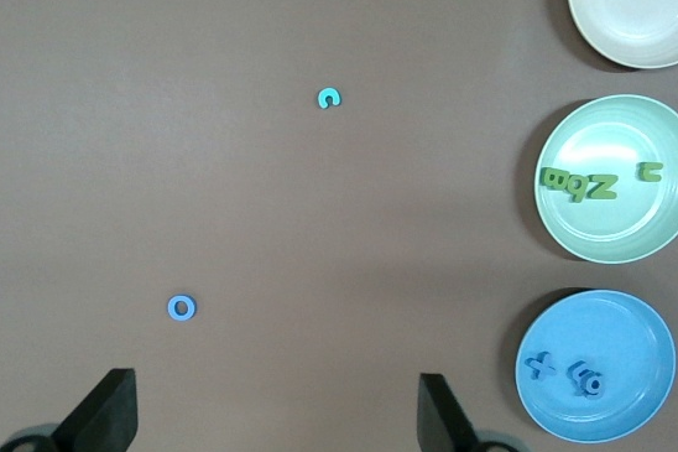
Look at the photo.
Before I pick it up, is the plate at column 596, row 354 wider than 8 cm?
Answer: yes
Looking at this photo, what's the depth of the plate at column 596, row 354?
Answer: ~23.7 in
